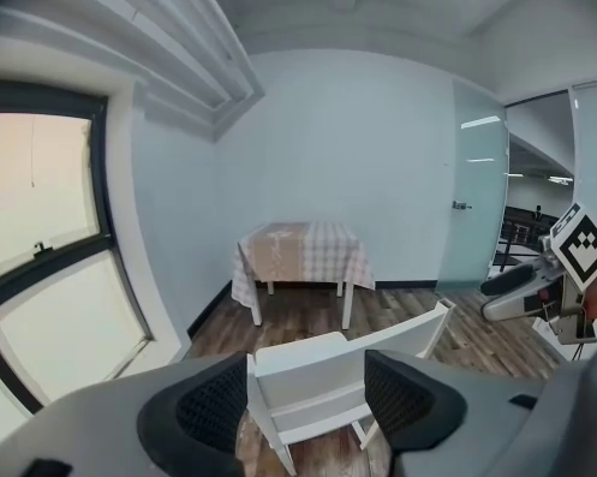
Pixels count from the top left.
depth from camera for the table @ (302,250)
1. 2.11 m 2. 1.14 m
2
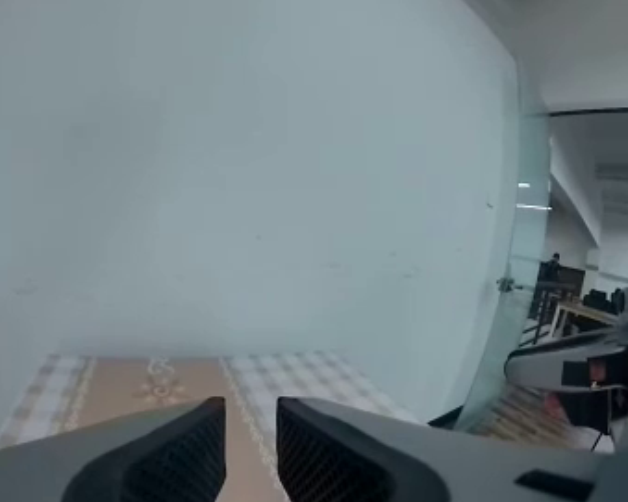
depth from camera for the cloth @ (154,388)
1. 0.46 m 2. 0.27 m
1
